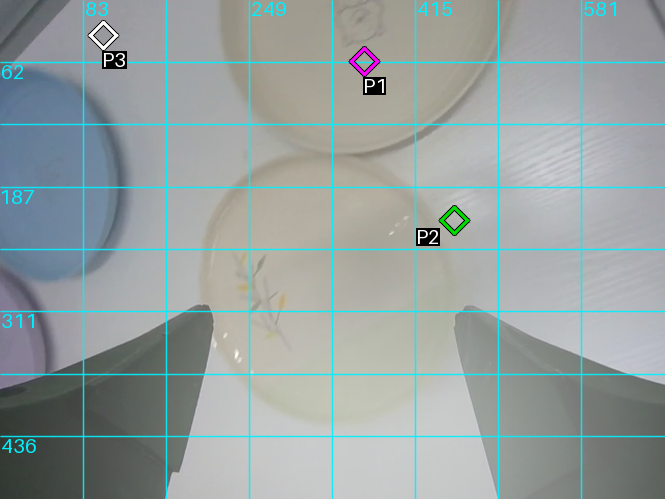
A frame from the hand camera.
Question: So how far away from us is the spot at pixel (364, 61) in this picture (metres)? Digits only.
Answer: 0.283

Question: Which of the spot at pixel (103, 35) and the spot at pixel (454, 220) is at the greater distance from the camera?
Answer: spot at pixel (103, 35)

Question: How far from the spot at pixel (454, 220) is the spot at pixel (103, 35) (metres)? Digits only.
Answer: 0.351

